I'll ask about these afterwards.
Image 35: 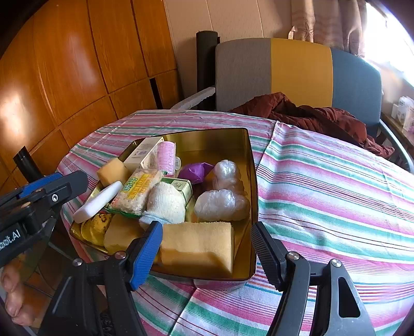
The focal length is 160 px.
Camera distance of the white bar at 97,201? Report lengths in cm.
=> 19.1
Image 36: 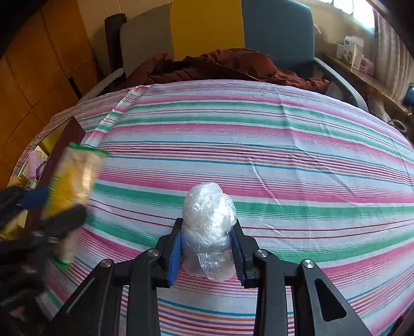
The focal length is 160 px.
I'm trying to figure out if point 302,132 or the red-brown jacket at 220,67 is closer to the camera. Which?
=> point 302,132
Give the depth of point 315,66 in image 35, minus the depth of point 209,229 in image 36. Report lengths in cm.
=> 44.4
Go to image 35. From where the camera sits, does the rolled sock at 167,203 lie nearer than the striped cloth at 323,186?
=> yes
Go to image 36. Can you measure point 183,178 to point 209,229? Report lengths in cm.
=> 8.4
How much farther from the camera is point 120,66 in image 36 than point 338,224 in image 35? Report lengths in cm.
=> 60.0
